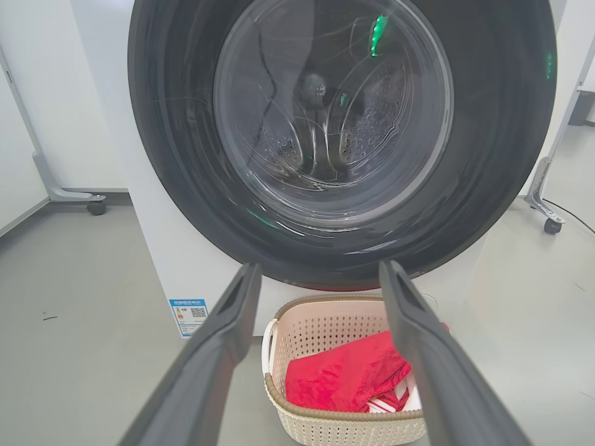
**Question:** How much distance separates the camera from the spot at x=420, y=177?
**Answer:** I'd estimate 42.4 cm.

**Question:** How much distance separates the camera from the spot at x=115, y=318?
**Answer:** I'd estimate 67.1 cm.

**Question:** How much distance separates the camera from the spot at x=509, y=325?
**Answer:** I'd estimate 65.0 cm.

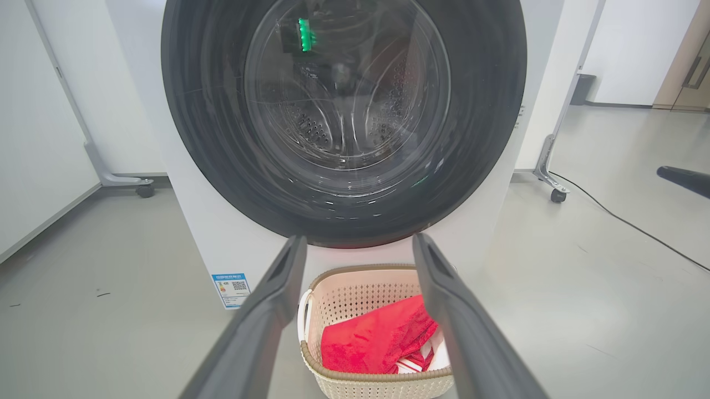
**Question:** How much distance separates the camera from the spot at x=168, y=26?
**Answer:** I'd estimate 31.1 cm.

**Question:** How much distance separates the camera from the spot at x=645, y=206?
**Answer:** I'd estimate 101.3 cm.

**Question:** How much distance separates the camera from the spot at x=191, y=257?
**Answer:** I'd estimate 72.6 cm.

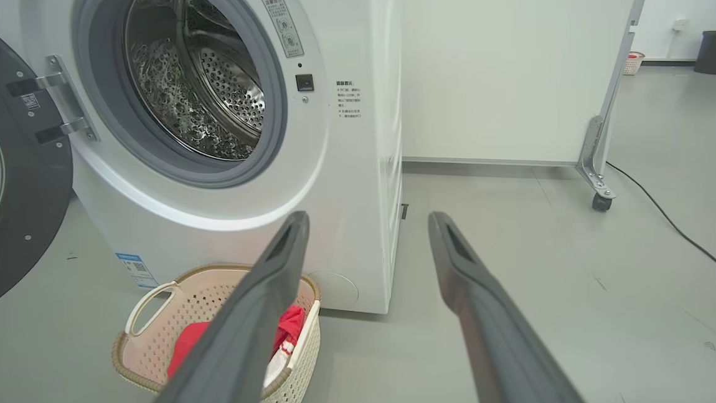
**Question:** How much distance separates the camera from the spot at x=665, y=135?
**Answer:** I'd estimate 121.2 cm.

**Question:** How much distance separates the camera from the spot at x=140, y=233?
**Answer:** I'd estimate 56.1 cm.

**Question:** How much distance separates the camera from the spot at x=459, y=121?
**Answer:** I'd estimate 93.1 cm.

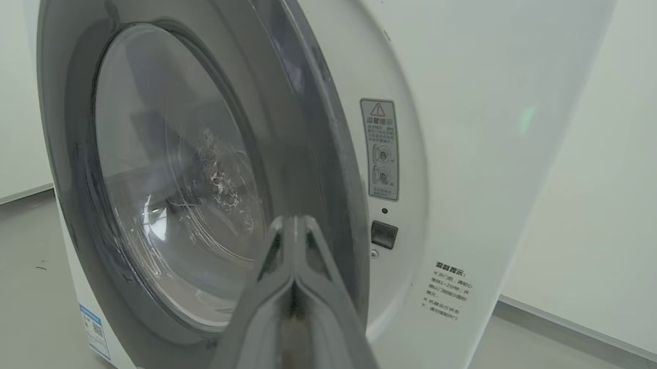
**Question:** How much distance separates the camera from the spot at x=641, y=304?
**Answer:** I'd estimate 77.2 cm.

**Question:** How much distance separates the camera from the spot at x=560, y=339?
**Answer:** I'd estimate 87.9 cm.

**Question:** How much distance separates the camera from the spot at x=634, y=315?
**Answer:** I'd estimate 78.4 cm.

